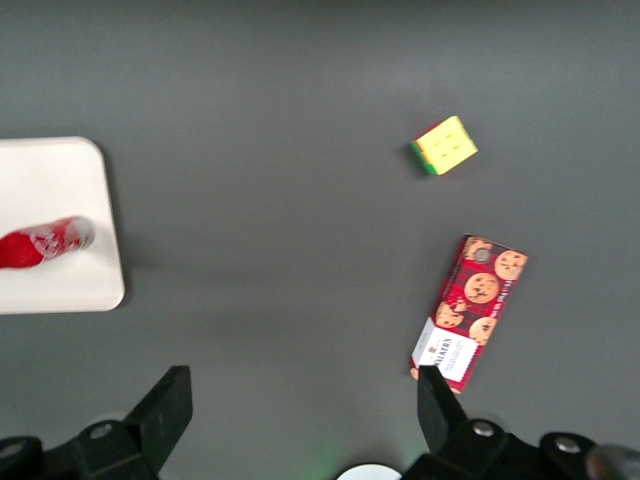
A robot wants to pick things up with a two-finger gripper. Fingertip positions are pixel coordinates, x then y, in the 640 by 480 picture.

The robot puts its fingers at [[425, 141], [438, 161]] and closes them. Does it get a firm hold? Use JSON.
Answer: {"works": false, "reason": "too_narrow"}

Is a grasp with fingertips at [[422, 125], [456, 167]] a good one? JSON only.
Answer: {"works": true}

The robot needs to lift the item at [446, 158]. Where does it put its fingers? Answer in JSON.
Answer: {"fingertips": [[415, 164], [465, 128]]}

